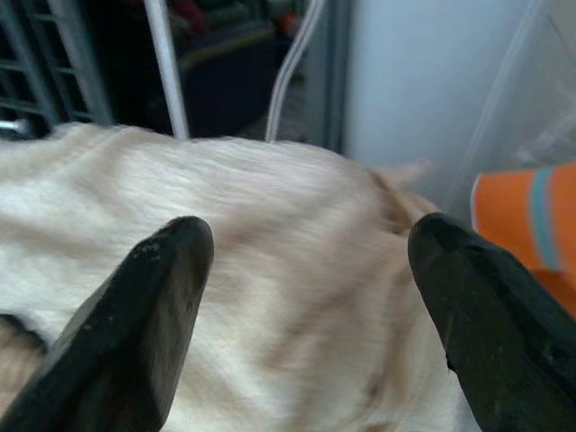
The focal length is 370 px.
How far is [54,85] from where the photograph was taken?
0.939 meters

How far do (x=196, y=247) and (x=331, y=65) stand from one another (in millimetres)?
704

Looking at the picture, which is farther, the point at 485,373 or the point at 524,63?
the point at 524,63

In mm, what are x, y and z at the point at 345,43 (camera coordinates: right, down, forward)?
(105, -329, 693)

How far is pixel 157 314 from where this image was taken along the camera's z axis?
2.53 inches

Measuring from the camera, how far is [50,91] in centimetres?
93.8

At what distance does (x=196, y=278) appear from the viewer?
0.092m

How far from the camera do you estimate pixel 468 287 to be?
0.073 metres

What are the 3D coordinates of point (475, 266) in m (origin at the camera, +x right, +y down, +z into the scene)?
(0.036, 0.010, 0.071)

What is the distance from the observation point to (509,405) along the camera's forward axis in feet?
0.207

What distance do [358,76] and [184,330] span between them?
0.764 m

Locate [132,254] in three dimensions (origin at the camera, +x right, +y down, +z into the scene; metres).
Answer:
(-0.033, 0.008, 0.075)

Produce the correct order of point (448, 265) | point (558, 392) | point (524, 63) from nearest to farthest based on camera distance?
point (558, 392) → point (448, 265) → point (524, 63)

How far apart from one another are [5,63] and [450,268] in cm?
118.2

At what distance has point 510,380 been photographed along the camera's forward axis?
0.203 feet

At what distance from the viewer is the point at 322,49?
0.705m

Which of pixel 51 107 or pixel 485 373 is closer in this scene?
pixel 485 373

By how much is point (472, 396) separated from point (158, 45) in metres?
1.009

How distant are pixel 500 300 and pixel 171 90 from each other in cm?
101.7

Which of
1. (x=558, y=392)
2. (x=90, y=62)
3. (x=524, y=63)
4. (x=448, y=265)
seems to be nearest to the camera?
(x=558, y=392)

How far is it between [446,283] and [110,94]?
1041 millimetres

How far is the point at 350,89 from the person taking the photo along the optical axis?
2.519ft

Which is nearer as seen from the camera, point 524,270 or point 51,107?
point 524,270
